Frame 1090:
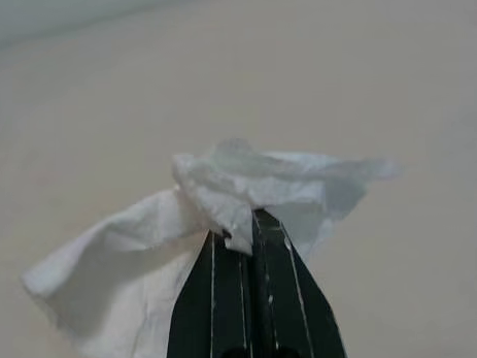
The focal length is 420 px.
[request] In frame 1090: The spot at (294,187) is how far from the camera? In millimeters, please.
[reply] Around 115 millimetres.
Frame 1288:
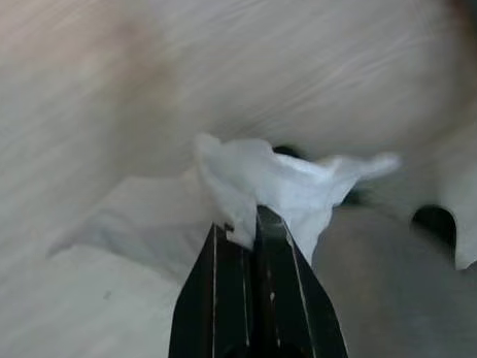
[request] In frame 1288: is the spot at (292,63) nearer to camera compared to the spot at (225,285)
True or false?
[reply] False.
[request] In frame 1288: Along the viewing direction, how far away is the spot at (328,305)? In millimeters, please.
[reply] Somewhere near 77 millimetres.
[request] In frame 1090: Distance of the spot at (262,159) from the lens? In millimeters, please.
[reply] Its depth is about 122 millimetres.
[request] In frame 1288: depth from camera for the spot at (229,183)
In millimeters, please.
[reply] 96 millimetres from the camera.
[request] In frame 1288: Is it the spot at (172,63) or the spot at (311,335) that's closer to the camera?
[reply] The spot at (311,335) is closer.
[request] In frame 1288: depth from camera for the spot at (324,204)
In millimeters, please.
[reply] 142 millimetres or so.
